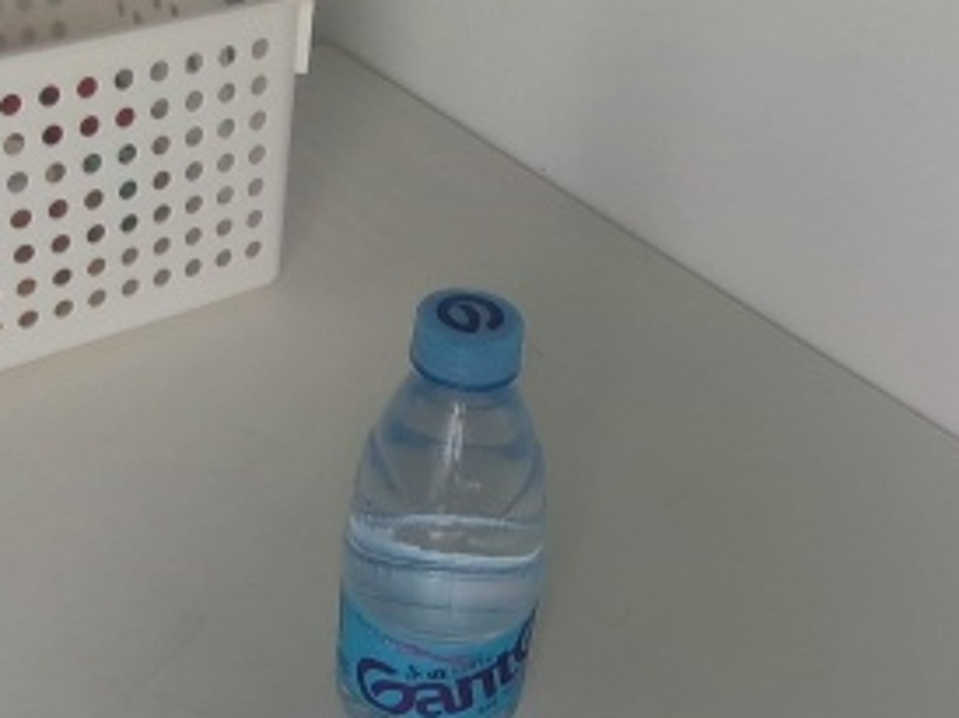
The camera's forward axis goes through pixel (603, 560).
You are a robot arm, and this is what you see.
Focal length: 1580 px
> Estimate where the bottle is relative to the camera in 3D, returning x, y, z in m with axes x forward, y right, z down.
(0.459, -0.044, -0.021)
